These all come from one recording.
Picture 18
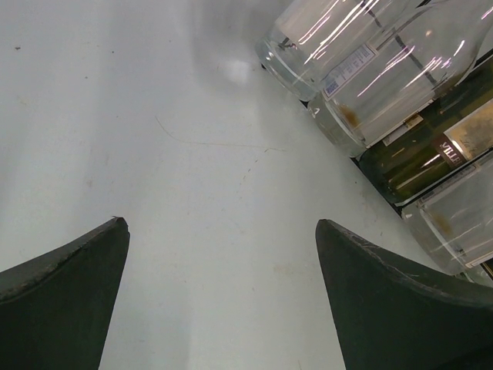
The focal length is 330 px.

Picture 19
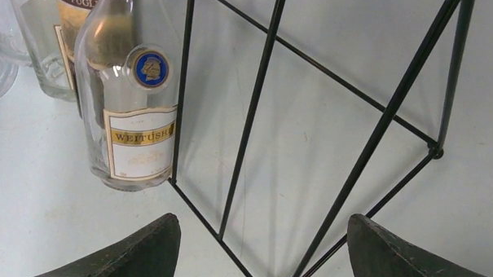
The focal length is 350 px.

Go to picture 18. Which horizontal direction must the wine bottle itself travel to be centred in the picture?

left

